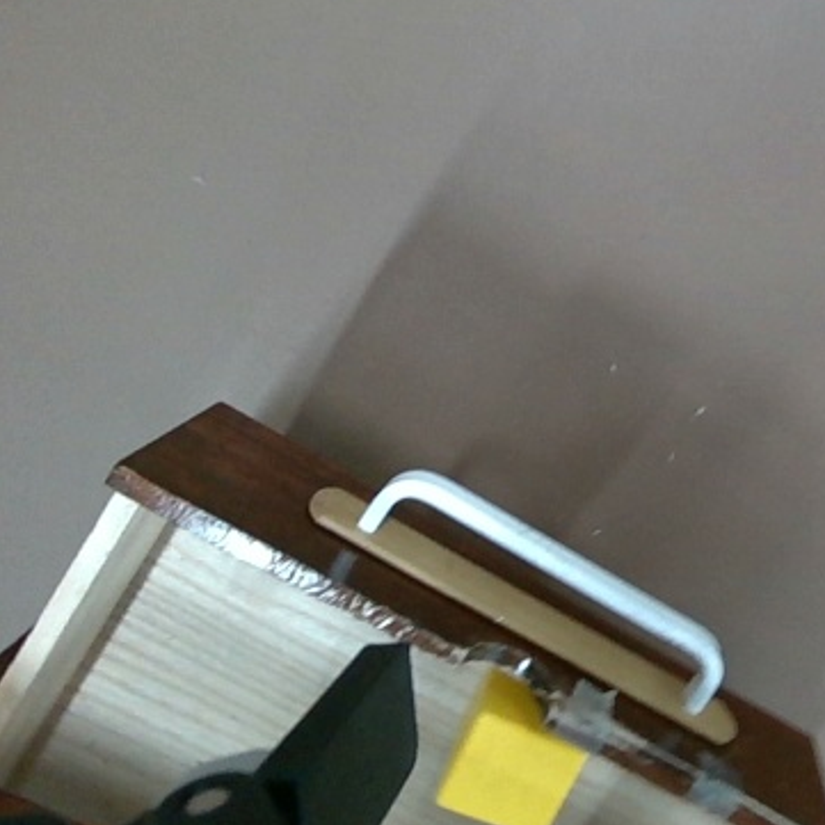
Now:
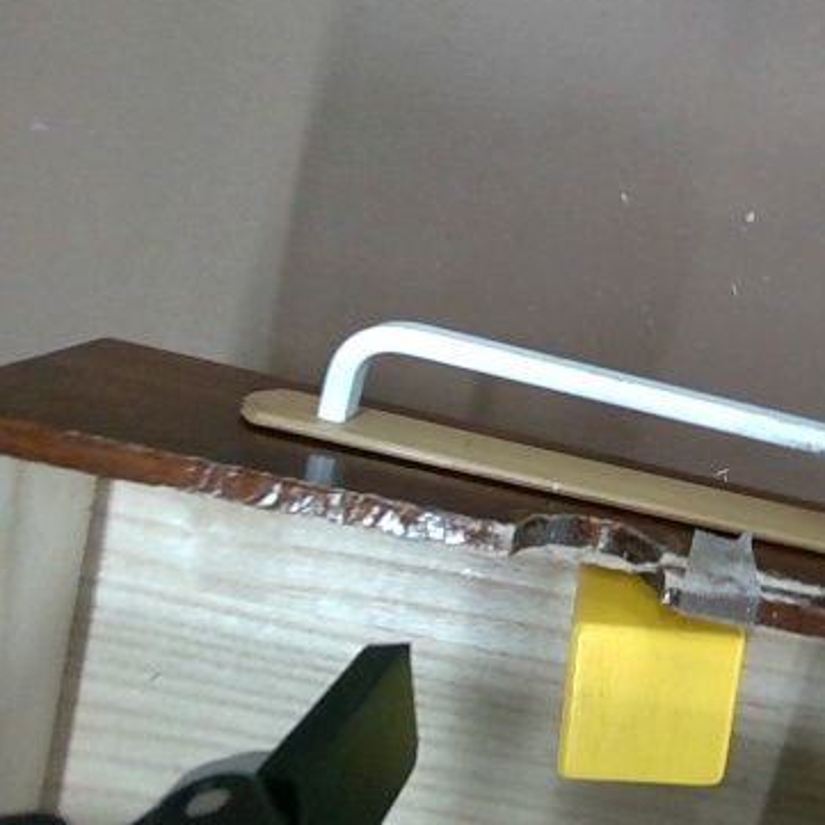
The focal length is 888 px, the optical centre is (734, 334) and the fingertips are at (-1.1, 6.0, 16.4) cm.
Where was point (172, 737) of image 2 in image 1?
[169, 682]
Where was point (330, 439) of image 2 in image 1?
[360, 545]
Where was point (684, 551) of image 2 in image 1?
[568, 692]
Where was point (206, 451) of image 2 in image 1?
[272, 532]
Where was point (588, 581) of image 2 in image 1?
[497, 679]
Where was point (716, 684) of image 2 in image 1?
[560, 778]
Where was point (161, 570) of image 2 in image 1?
[203, 569]
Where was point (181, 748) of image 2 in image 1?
[172, 691]
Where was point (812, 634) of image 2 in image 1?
[632, 770]
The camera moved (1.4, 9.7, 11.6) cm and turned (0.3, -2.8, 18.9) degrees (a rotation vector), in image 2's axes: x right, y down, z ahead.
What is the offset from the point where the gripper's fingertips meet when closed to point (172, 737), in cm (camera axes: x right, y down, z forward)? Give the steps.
In image 1: (169, 682)
Lens distortion: small
With the camera's turn undone = (169, 682) rotated by (-0.3, 2.8, -18.9) degrees = (365, 832)
Disparity in x = 365 - 172 = 193 px
Pixels from centre = 365 - 734 = -369 px
Depth = (focal length * move right - pixels from centre * move ahead) / disparity = (888 * 1.4 - (-369) * 11.6) / 193 = (1243.2 - (-4280.4)) / 193 = 5523.6 / 193 = 28.6 cm
Right of the camera ≈ -18.4 cm
Down from the camera ≈ 13.1 cm
From the fingertips = (right, down, depth) - fingertips = (-18.4, 13.1, 28.6) - (-1.1, 6.0, 16.4) = (-17.3, 7.1, 12.2) cm
Between the fingers? no
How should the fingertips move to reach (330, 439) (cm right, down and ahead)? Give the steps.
In image 1: (360, 545)
Lens distortion: small
With the camera's turn undone = (360, 545) rotated by (-0.3, 2.8, -18.9) degrees = (496, 647)
Disparity in y = 647 - 439 = 208 px
Pixels from centre = 647 - 334 = 313 px
Depth = (focal length * move down - pixels from centre * move ahead) / disparity = (888 * 9.7 - 313 * 11.6) / 208 = (8613.6 - 3630.8) / 208 = 4982.8 / 208 = 24.0 cm
Right of the camera = (x - centre x) * depth / focal length = (330 - 734) * 24.0 / 888 = -10.9 cm
Down from the camera = (y - centre y) * depth / focal length = (439 - 334) * 24.0 / 888 = 2.8 cm
From the fingertips = (right, down, depth) - fingertips = (-10.9, 2.8, 24.0) - (-1.1, 6.0, 16.4) = (-9.8, -3.2, 7.6) cm
Between the fingers? no
